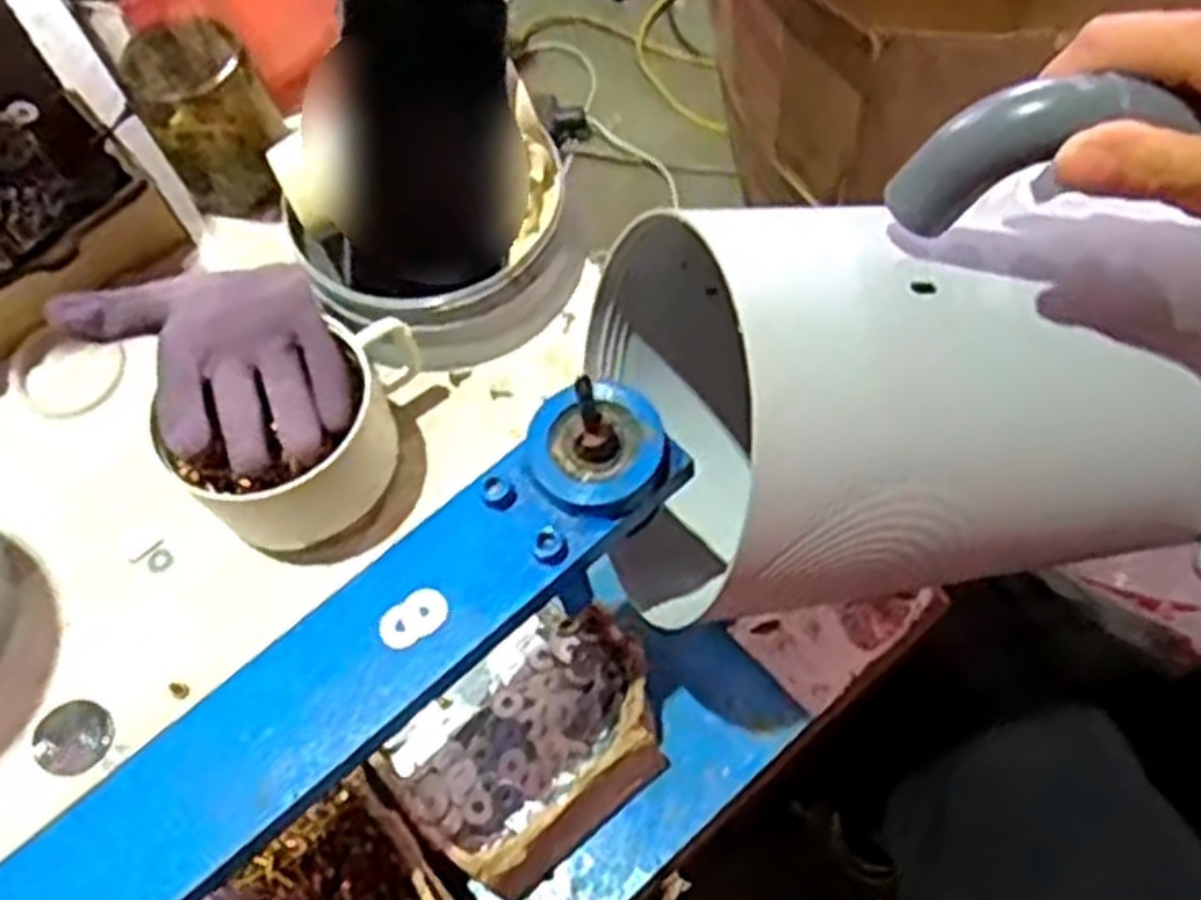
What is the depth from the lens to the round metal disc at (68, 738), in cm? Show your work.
Edge pixels: (32, 736), (114, 736)
Real size across the line of sight ≈ 4.1 cm
Size in pixels = 114 − 32 = 82 px
Focal length ≈ 1080 px
Distance = focal length × real size ÷ size in pixels = 1080 × 4.1 ÷ 82 = 54.0 cm
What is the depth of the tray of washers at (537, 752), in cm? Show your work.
Edge pixels: (426, 838), (639, 642)
Real size across the line of sight ≈ 13.0 cm
Size in pixels = √((639 − 426)² + (838 − 642)²) = 289 px
Distance = focal length × real size ÷ size in pixels = 1080 × 13.0 ÷ 289 = 48.6 cm
